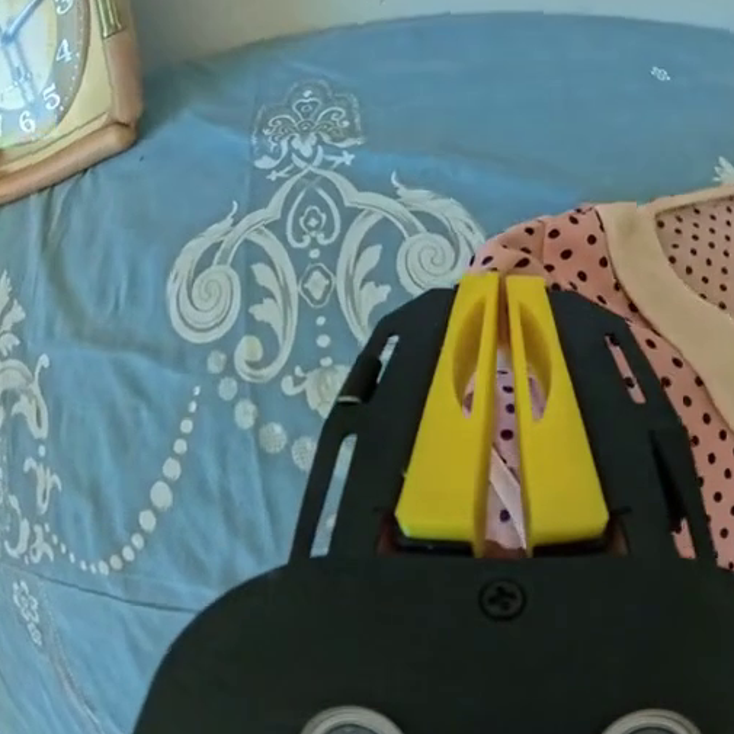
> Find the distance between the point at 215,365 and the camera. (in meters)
0.273 m
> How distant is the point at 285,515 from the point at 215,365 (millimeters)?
104 mm
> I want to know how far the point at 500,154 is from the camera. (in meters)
0.273 m
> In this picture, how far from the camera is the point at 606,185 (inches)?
9.8 in
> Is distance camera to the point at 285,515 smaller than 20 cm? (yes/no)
no
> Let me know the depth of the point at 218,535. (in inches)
9.5 in
